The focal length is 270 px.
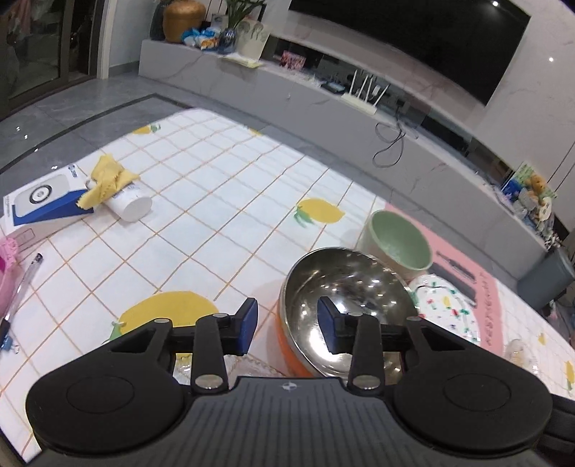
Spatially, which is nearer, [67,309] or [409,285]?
[67,309]

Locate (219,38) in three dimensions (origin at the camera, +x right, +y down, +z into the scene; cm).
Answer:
(-42.2, -123.2, 125.0)

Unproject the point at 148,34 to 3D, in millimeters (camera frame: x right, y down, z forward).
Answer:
(-1083, -1593, 1394)

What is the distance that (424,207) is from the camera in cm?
131.0

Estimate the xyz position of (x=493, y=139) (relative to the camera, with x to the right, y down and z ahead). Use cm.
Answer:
(116.7, -57.2, 111.0)

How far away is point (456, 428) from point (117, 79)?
2282 millimetres

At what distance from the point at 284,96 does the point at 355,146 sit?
0.46 metres

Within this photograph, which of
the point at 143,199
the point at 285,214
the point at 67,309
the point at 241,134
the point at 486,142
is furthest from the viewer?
the point at 486,142

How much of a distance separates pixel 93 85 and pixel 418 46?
82.23 inches

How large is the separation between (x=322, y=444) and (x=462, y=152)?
5.591 ft

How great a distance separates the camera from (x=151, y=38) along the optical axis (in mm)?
1344

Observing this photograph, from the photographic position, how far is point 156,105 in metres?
1.26

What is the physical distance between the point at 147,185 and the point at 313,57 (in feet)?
4.81

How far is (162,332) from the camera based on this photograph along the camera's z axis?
82mm

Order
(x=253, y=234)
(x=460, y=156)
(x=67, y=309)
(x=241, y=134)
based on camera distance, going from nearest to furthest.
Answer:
(x=67, y=309) → (x=253, y=234) → (x=241, y=134) → (x=460, y=156)

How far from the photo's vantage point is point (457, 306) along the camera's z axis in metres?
0.32

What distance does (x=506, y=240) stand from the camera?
1.16m

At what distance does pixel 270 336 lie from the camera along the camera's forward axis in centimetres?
22.6

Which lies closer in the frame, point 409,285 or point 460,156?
point 409,285

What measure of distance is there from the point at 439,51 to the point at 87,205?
4.868ft

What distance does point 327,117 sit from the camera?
1.25 metres

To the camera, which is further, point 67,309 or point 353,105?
point 353,105

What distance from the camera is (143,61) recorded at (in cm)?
144.4
